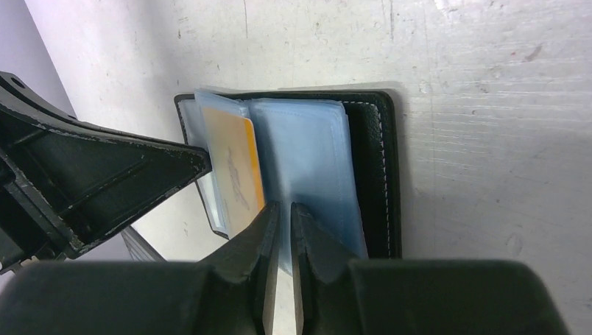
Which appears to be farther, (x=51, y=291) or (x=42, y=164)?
(x=42, y=164)

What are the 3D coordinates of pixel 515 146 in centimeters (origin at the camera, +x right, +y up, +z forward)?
(5.5, 0.5, 8.0)

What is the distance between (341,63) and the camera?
0.354 ft

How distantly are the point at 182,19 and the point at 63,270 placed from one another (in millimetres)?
169

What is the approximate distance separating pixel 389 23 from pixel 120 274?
9.0 cm

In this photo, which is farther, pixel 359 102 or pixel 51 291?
pixel 359 102

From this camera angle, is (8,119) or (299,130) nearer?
(299,130)

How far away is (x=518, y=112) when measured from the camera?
0.077m

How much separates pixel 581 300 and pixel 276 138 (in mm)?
109

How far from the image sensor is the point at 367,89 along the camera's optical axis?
0.105m

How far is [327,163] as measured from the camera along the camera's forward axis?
4.66 inches

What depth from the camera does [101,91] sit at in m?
0.356

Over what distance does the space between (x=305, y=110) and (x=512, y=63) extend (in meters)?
0.064

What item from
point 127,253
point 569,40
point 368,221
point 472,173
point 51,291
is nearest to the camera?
point 51,291

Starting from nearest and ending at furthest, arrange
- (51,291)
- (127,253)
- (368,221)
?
(51,291), (368,221), (127,253)

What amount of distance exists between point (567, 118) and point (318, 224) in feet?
0.240

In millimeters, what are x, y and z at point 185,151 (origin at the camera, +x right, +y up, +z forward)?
(-65, 10, 187)

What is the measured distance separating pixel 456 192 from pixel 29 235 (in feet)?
0.602

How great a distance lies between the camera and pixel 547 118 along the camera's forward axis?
7.3 cm

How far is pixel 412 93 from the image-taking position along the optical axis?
94 mm

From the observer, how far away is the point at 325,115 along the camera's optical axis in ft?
0.362

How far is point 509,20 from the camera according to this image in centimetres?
7.1

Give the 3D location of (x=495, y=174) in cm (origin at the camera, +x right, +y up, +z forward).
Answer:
(5.4, -0.2, 8.6)
